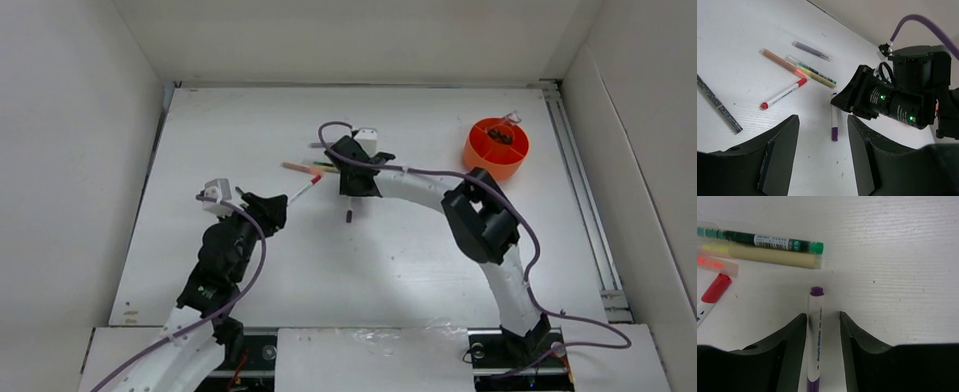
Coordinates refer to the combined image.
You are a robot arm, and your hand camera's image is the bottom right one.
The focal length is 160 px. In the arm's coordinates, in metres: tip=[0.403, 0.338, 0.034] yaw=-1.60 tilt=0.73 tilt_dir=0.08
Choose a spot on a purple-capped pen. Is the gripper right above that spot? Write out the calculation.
Purple-capped pen: at (816, 306)
Going straight down, the gripper lands at: (823, 315)
Error right in the picture ~ -0.006 m
Error up in the picture ~ 0.009 m
Picture right, in the arm's axes = (cos(yaw), sin(yaw)) = (cos(-1.60), sin(-1.60)) = (-0.029, -1.000)
Picture up, in the arm's axes = (-sin(yaw), cos(yaw)) = (1.000, -0.029)
Move = error right * picture right + error up * picture up = -0.006 * (-0.029, -1.000) + 0.009 * (1.000, -0.029) = (0.009, 0.006) m
Goal = tip + move = (0.403, 0.338) + (0.009, 0.006) = (0.412, 0.344) m
Length of the move = sqrt(0.009**2 + 0.006**2) = 0.011 m
Lined up (within 0.02 m)? 0.011 < 0.02, so yes
